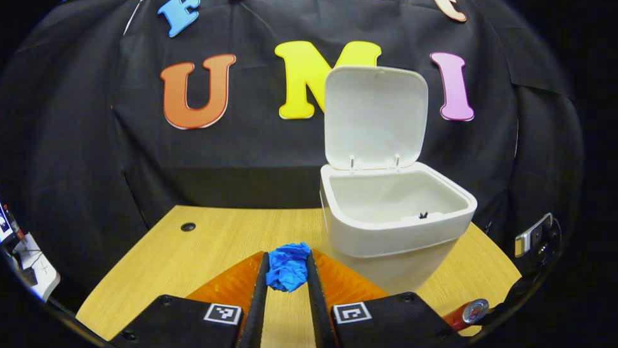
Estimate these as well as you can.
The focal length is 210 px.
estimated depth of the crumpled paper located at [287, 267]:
0.129 meters
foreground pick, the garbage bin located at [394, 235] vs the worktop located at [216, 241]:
The garbage bin
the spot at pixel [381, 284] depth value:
0.239 meters
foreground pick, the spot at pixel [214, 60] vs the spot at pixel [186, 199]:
The spot at pixel [214, 60]
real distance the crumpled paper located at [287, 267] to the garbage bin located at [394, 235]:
0.110 meters
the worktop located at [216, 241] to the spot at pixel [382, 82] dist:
0.578 meters
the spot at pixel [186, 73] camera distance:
0.528 meters
